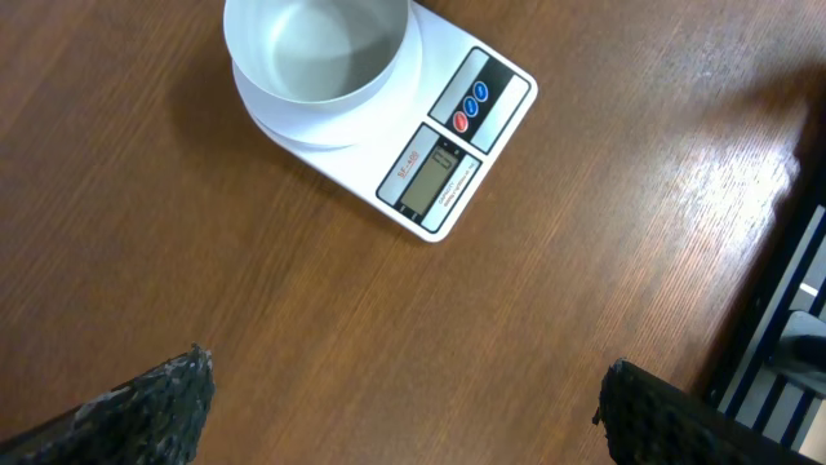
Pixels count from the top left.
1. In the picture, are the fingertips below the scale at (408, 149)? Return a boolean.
true
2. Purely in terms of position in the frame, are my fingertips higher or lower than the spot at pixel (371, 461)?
higher
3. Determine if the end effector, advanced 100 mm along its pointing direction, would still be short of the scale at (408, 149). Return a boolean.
true
